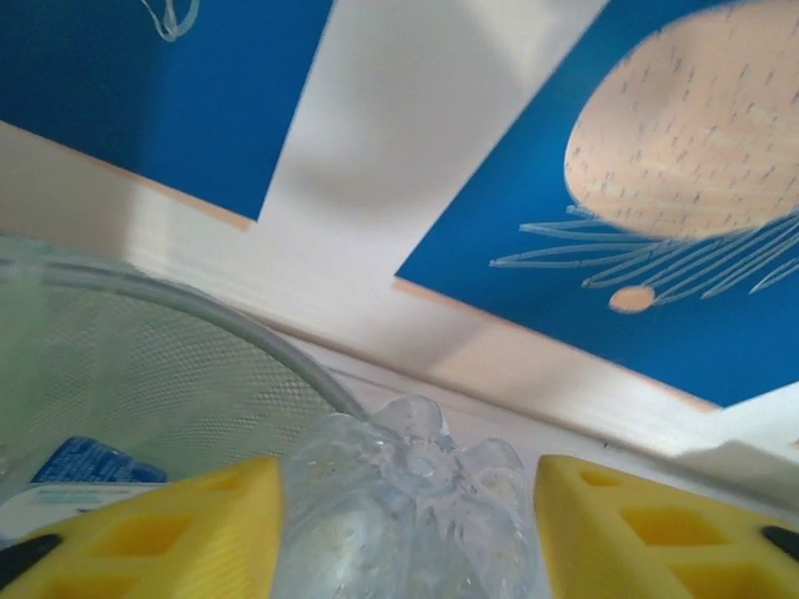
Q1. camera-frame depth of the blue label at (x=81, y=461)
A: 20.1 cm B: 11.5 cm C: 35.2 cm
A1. A

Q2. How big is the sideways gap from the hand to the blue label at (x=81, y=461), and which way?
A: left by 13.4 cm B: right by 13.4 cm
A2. A

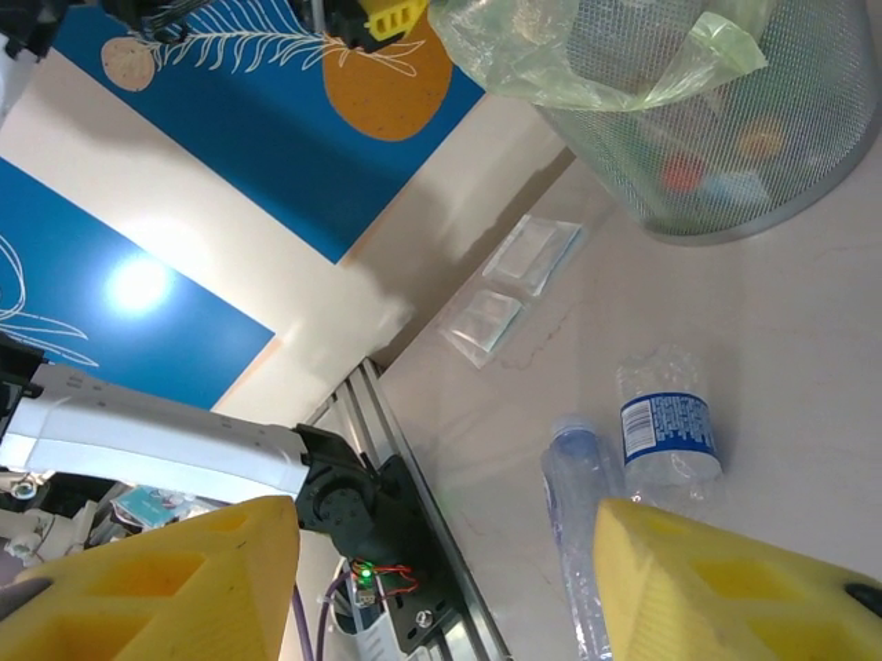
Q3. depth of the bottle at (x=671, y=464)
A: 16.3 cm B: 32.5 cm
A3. B

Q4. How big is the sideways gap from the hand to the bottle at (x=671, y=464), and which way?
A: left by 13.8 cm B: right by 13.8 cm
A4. B

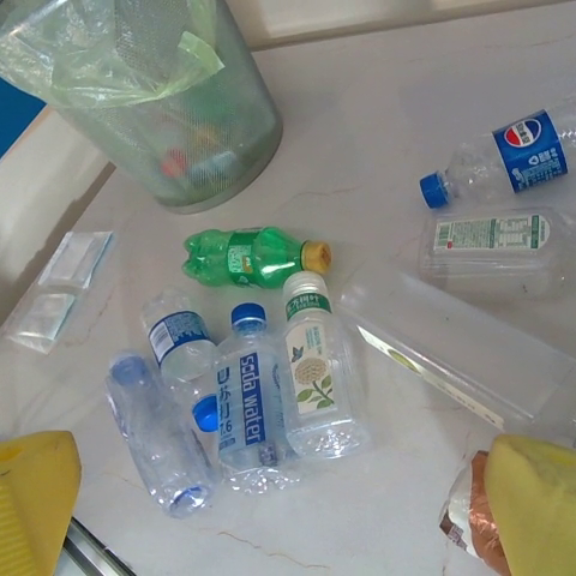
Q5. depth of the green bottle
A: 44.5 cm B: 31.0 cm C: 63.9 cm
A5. A

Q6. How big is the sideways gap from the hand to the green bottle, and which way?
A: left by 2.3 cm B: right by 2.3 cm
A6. A

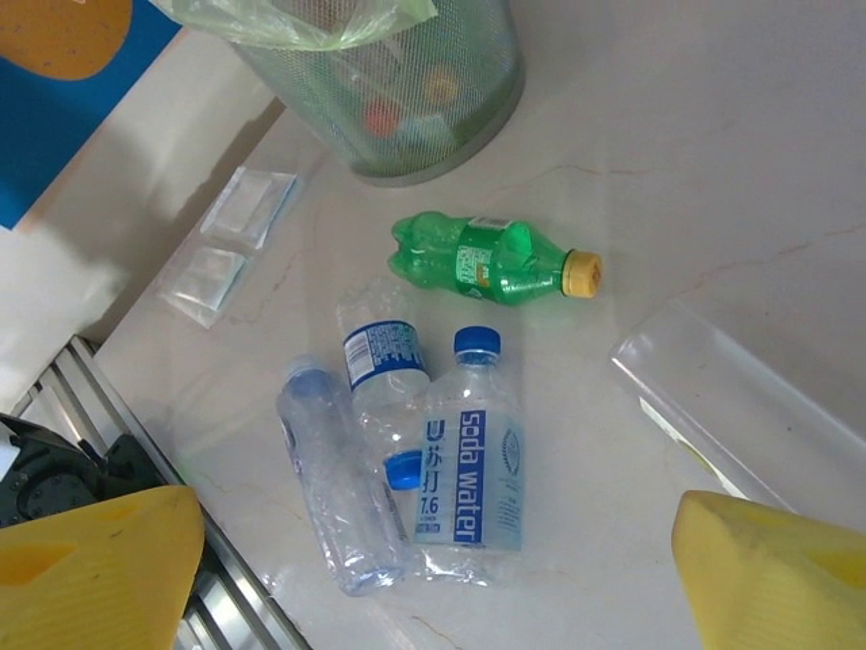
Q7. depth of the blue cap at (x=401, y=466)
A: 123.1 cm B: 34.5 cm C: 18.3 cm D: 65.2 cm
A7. B

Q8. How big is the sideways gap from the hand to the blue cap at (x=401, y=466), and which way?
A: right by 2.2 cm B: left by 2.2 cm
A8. B

